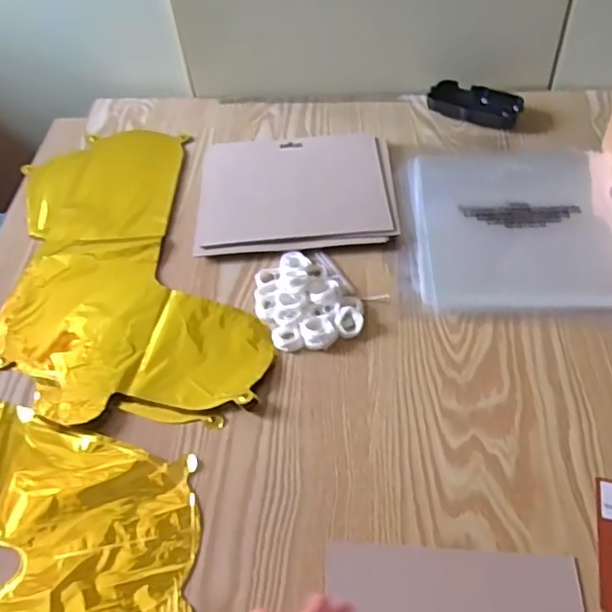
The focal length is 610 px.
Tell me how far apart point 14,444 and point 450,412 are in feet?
1.159

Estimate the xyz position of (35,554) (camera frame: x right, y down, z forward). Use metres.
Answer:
(-0.193, 0.178, 0.438)

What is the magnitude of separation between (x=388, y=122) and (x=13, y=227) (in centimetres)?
46.0

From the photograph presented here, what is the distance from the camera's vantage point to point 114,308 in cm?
58.1

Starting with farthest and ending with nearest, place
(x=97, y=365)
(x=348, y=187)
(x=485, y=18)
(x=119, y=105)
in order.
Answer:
(x=119, y=105)
(x=485, y=18)
(x=348, y=187)
(x=97, y=365)

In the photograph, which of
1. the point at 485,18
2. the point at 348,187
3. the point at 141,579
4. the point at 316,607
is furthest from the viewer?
the point at 485,18

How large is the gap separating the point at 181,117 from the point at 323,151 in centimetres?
22.2

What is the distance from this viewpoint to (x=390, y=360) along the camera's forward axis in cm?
52.9

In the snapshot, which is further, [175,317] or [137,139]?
[137,139]

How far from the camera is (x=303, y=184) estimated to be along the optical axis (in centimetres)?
67.0

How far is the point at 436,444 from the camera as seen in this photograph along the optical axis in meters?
0.474

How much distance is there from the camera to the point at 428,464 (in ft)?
1.520

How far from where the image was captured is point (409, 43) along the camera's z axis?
78.0cm

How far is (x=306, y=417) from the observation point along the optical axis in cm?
49.8

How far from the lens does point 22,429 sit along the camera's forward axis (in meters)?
0.504

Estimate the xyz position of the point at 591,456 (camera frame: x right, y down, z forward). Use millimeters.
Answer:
(214, 113, 458)

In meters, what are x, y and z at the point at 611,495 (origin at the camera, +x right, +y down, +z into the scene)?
(0.218, 0.135, 0.437)

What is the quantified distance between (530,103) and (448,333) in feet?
1.278

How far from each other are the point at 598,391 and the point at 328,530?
246mm

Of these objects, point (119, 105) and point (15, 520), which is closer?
point (15, 520)

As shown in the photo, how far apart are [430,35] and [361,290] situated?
389 millimetres

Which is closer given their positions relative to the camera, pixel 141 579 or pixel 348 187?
pixel 141 579

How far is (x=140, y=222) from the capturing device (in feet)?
2.195
